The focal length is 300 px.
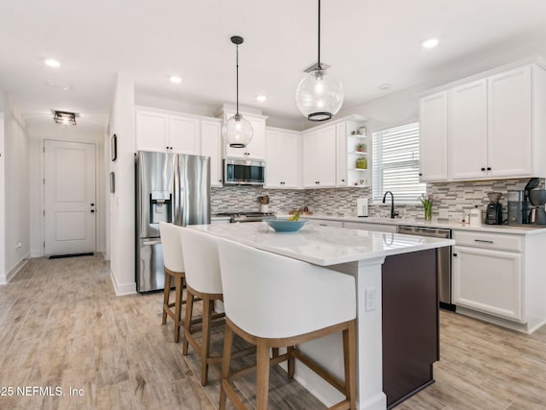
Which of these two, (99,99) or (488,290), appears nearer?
(488,290)

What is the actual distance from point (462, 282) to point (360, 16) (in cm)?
259

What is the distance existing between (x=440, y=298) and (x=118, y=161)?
4013mm

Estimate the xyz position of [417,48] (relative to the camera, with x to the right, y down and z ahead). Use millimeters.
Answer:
(1459, -1572, 2990)

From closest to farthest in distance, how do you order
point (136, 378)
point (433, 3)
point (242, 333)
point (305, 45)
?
point (242, 333) → point (136, 378) → point (433, 3) → point (305, 45)

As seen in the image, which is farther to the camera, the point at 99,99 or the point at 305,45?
the point at 99,99

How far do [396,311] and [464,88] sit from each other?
2.63 metres

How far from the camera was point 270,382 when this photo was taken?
1842mm

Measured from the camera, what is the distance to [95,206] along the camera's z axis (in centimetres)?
682

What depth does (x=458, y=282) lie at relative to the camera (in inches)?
114

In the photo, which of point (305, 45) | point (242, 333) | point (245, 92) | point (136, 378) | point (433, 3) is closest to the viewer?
point (242, 333)

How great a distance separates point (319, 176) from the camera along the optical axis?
5121 millimetres

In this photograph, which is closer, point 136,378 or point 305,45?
point 136,378

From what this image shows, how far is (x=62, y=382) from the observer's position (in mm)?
1924

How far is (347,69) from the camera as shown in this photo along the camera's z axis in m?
3.53

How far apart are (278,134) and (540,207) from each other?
3.72 metres

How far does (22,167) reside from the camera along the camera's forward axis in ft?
18.4

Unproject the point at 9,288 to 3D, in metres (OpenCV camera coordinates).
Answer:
(-3.39, 1.07, 4.05)

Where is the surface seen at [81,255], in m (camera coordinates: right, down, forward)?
(-3.95, 1.05, 6.42)

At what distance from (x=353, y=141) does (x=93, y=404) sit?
424 centimetres

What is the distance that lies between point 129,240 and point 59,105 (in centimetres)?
278

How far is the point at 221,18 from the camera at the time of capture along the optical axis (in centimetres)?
256

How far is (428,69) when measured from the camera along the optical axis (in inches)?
136
